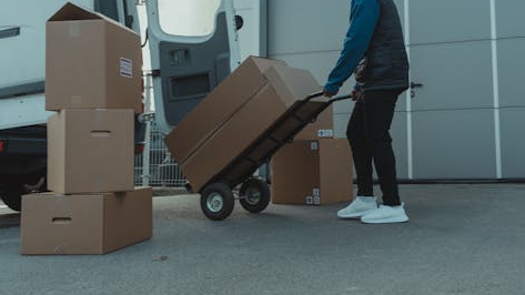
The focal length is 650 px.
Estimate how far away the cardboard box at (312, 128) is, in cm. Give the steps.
Opposite edges: (294, 140), (332, 105)
Physical size ≈ 43.0 cm
Apparent size = √((332 - 294)² + (140 - 105)²) = 52 px
Depth = focal length · physical size / apparent size = 650 · 43.0 / 52 = 537.5 cm
